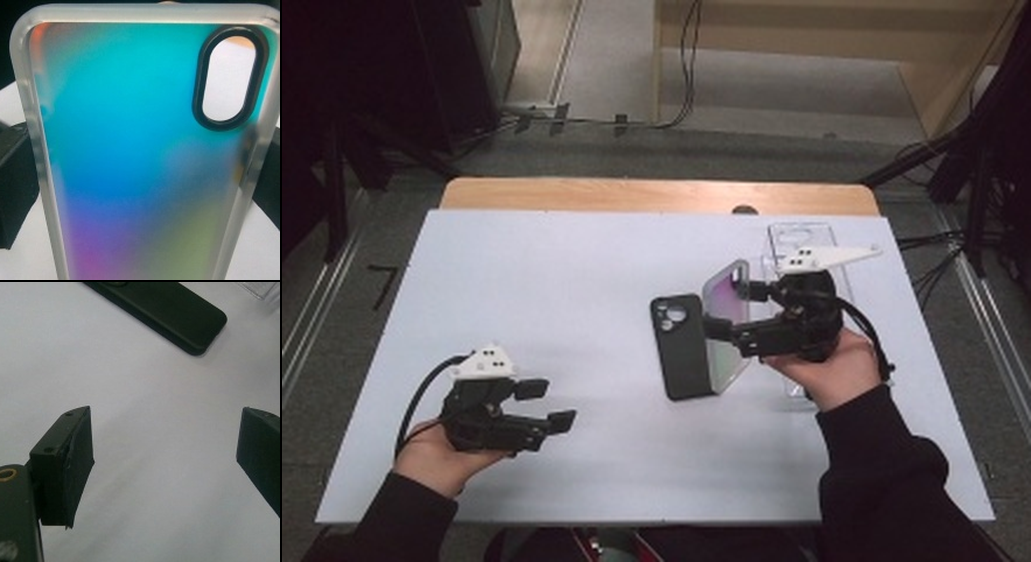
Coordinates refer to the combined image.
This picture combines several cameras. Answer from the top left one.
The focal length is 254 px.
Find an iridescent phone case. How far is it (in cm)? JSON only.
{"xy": [154, 145], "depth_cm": 8.3}
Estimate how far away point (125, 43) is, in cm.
6.9
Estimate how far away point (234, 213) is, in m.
0.094
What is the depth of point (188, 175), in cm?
8.8
